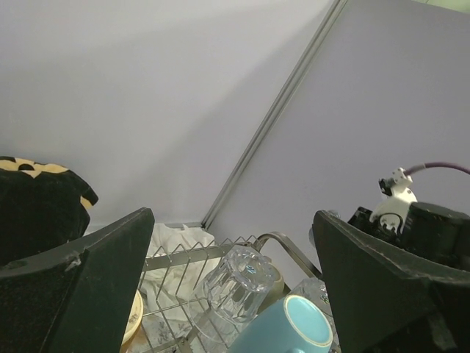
Which side of the fingers is the light blue cup on, and how far over?
0.056 meters to the right
